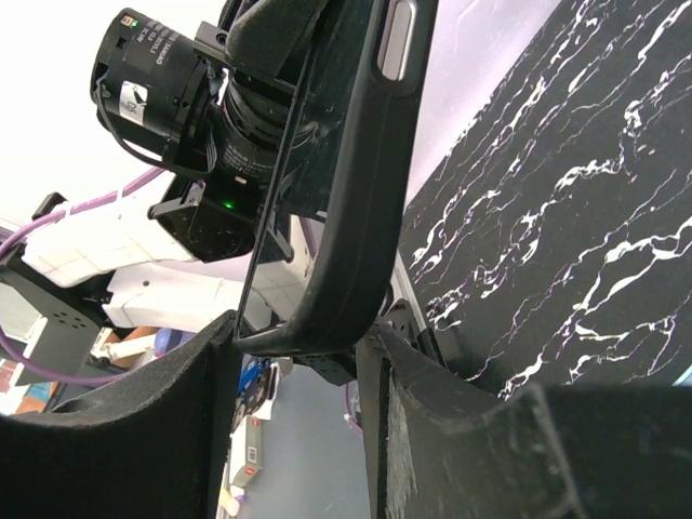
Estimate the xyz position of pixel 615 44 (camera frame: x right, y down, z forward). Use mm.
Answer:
(260, -208, 465)

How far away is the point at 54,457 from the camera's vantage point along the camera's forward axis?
46mm

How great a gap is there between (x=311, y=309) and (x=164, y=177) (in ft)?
0.986

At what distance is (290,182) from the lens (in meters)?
0.122

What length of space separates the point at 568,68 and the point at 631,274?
27.8cm

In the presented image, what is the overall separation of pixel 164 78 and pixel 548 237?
0.343 m

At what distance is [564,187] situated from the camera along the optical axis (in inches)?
17.30

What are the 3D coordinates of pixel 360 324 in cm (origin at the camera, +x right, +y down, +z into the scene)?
(0.2, 1.2, 8.3)

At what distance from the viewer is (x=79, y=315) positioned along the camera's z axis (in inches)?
17.71

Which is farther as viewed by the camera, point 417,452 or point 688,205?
point 688,205

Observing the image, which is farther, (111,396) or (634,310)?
(634,310)

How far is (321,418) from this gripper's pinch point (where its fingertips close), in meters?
0.553

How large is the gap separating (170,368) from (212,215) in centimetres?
21.6

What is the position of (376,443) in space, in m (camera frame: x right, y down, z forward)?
(0.006, 0.037, 0.095)

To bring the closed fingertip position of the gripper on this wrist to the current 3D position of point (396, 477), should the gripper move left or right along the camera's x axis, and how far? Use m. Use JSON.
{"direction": "right", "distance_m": 0.023}

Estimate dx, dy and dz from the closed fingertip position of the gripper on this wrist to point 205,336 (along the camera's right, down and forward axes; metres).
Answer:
(-0.019, 0.000, -0.035)

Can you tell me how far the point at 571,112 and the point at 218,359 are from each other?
0.481 m

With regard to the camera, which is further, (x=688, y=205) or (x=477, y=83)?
(x=477, y=83)

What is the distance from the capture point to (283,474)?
2.258ft

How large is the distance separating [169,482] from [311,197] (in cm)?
5.8

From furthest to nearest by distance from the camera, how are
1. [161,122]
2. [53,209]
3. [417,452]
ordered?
[53,209] → [161,122] → [417,452]

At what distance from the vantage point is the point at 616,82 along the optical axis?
0.441 m

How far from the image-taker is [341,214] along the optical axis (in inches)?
3.14

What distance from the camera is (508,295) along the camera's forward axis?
1.445ft

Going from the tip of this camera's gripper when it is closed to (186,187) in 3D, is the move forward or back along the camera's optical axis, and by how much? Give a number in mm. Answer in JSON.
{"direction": "forward", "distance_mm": 168}

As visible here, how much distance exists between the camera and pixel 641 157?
1.243ft

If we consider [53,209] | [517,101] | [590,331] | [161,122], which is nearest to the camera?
[161,122]
